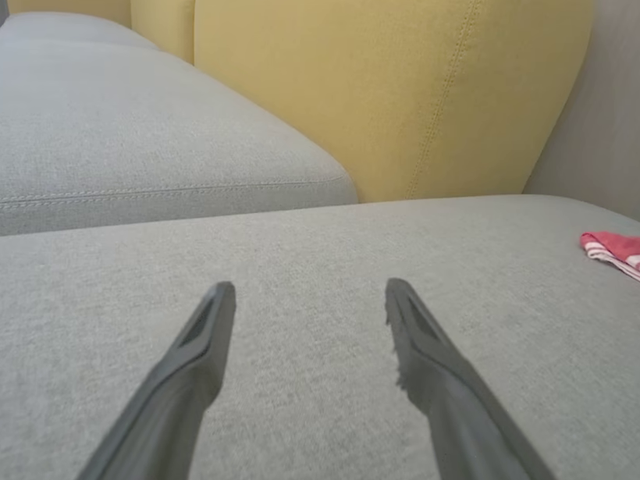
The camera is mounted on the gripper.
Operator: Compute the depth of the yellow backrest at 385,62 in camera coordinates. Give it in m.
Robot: 0.56 m
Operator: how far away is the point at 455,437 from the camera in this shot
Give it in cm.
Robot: 6 cm
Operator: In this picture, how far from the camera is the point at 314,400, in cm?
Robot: 15 cm
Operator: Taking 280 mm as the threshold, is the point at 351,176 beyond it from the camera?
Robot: yep
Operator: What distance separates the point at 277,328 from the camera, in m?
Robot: 0.18 m
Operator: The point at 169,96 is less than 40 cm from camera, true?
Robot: nope
